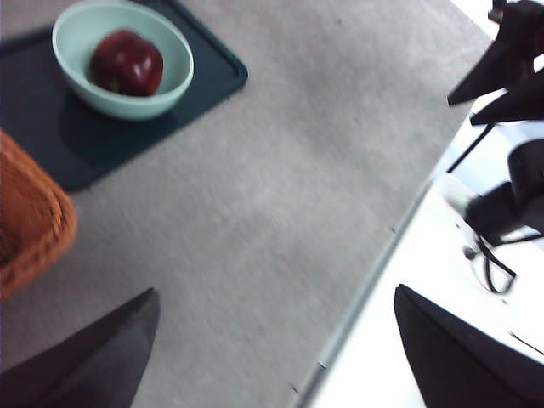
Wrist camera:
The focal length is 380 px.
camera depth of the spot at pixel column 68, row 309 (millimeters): 296
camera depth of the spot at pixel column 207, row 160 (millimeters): 406
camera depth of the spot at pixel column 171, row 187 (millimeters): 376
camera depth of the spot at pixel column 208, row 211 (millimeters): 380
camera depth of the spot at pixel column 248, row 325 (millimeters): 345
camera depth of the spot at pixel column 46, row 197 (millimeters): 267
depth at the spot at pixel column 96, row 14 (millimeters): 368
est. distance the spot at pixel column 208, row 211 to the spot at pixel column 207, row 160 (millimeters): 60
